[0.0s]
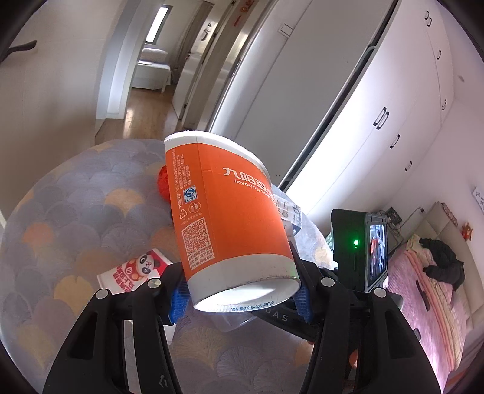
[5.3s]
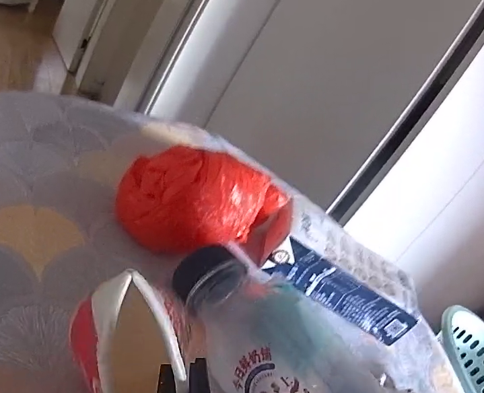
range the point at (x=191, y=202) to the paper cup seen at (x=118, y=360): 125 millimetres
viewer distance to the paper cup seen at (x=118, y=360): 112 millimetres
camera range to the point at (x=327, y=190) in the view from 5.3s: 854 millimetres
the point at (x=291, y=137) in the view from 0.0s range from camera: 790 millimetres
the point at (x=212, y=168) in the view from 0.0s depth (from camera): 100 millimetres
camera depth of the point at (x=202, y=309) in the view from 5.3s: 202 millimetres
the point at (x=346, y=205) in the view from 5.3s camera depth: 829 millimetres
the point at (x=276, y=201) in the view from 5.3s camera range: 290 millimetres
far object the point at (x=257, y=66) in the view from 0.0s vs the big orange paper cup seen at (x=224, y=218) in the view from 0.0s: the point at (x=257, y=66) in the view from 0.0s
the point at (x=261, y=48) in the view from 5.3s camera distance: 1120 millimetres
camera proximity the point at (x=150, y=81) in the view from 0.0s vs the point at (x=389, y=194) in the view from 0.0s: the point at (x=389, y=194) in the view from 0.0s
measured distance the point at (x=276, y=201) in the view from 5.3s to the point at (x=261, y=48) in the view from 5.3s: 932 millimetres
